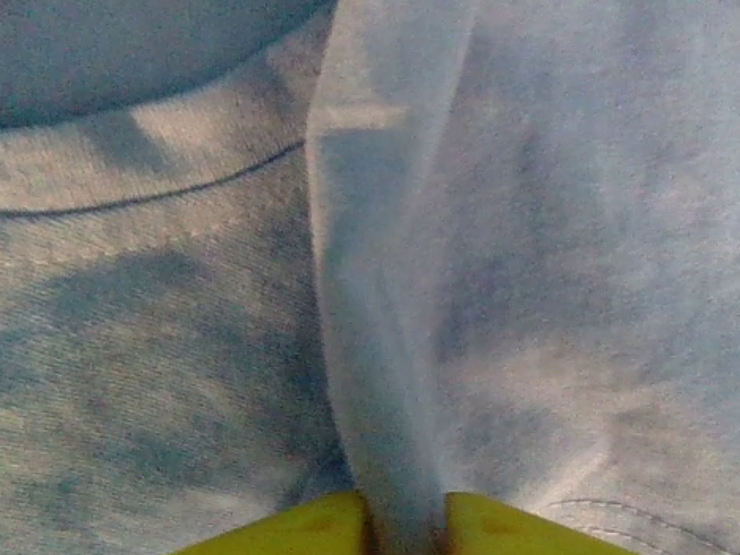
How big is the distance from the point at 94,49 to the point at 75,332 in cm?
4.0

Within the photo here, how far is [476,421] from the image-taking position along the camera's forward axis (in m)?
0.101

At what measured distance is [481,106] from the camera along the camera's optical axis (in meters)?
0.100

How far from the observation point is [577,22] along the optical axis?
0.107m

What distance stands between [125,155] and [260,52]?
25mm

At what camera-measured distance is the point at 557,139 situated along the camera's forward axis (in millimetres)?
108

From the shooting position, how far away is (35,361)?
3.56 inches

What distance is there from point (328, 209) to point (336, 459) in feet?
0.147

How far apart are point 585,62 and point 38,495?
0.377ft

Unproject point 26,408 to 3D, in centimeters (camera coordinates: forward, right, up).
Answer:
(9.1, -5.0, -1.9)

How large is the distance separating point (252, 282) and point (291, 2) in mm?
44

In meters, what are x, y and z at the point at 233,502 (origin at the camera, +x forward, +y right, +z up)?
(0.104, -0.023, -0.038)

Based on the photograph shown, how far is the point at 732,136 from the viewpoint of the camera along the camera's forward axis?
123 mm

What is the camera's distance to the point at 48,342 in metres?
0.091

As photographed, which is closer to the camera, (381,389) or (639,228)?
(381,389)

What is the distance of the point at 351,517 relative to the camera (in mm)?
80

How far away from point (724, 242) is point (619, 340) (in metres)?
0.034

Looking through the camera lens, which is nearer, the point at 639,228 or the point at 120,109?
the point at 120,109

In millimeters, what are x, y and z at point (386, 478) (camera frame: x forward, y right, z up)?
(86, 2, -28)

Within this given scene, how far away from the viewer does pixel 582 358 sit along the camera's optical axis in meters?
0.107
